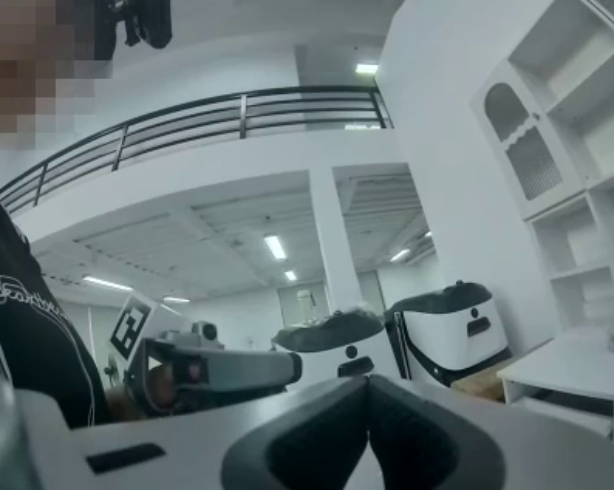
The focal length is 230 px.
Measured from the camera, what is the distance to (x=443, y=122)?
1471 millimetres

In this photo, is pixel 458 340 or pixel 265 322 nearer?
pixel 458 340

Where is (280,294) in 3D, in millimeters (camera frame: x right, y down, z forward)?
(-638, 1154, 5536)

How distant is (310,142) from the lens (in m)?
2.181

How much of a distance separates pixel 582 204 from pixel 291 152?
213.5 centimetres

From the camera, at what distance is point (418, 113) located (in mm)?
1784

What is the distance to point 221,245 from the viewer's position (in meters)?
3.716

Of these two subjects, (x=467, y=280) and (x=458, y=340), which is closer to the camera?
(x=458, y=340)

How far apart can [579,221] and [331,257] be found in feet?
5.219

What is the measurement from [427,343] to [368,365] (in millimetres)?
359

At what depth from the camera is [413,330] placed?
1.097m

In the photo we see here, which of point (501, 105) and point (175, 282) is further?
point (175, 282)

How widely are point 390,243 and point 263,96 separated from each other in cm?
355.2

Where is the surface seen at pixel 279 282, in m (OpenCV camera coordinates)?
(-0.658, 0.852, 5.493)

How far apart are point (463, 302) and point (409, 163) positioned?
1.612 m

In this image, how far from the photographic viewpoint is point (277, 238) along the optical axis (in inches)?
131.08

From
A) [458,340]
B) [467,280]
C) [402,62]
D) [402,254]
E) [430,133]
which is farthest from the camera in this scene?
[402,254]

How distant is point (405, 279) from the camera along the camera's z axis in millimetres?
4782

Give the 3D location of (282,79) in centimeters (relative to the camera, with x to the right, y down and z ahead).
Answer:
(-42.4, -219.6, 287.7)

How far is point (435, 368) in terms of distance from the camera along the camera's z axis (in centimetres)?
92.5

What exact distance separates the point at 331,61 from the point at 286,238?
308.3 cm

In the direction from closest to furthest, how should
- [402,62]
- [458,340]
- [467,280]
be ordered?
[458,340] → [467,280] → [402,62]

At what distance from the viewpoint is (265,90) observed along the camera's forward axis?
2674mm
